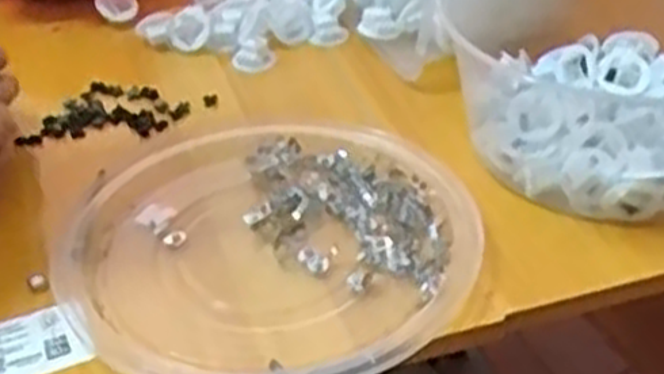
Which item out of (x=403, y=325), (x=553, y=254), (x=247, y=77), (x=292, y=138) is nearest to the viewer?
(x=403, y=325)

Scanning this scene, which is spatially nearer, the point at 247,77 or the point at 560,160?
the point at 560,160

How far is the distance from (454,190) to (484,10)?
0.574ft

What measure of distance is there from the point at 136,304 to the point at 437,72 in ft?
0.939

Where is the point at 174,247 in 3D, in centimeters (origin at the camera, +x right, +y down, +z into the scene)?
(-9.3, 3.6, 59.9)

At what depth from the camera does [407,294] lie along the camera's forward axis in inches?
21.72

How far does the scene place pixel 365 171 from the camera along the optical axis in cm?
63.6

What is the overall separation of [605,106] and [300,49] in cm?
26.8

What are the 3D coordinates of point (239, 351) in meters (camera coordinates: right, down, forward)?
(-0.048, 0.084, 0.521)

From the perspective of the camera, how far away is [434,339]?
1.716ft

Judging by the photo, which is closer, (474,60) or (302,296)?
(302,296)

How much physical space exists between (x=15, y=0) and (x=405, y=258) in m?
0.498

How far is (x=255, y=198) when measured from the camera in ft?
2.074

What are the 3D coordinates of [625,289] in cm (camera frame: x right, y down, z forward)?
(16.3, 5.7, 56.8)

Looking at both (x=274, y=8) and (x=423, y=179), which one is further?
(x=274, y=8)

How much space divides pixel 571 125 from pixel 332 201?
15.1 cm

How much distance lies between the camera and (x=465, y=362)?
1.125m

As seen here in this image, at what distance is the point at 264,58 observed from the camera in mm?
779

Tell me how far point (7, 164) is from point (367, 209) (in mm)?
225

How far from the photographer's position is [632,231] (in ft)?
1.984

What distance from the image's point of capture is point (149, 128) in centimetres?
71.4

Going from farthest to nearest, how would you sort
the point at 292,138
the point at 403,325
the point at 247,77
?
the point at 247,77, the point at 292,138, the point at 403,325

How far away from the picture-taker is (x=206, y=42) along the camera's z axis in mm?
797
